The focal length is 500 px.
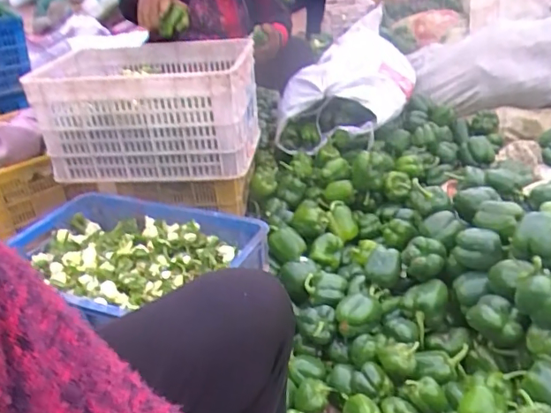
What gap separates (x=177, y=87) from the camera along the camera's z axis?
44.95 inches

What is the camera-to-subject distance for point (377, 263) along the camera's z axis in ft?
3.506

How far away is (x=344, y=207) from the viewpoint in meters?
1.349

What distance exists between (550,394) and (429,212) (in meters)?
0.470

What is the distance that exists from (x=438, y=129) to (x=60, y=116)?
3.543ft

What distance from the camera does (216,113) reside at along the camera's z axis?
1.172m

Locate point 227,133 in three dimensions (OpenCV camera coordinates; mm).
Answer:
(-115, -173, 1192)

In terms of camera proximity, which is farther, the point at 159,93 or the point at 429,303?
the point at 159,93

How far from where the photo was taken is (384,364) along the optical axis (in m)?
0.899

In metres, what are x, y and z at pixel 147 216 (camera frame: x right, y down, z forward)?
(-0.297, 0.024, 1.165)

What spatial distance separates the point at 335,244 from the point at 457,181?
15.27 inches

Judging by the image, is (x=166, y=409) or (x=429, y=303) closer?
(x=166, y=409)

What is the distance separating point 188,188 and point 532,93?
116.5 centimetres

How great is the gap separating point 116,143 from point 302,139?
64.2 cm

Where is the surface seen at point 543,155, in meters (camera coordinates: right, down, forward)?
(0.754, -0.143, 1.408)

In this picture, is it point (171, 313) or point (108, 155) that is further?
point (108, 155)

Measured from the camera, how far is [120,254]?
105.9cm

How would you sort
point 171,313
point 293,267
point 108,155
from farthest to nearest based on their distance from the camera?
1. point 108,155
2. point 293,267
3. point 171,313

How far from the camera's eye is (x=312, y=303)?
43.58 inches

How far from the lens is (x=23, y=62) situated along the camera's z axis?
2.003 meters

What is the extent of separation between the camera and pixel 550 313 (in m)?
0.783

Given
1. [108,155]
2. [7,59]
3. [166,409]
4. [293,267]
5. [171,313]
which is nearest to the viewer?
[166,409]

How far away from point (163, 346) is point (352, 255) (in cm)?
79.6
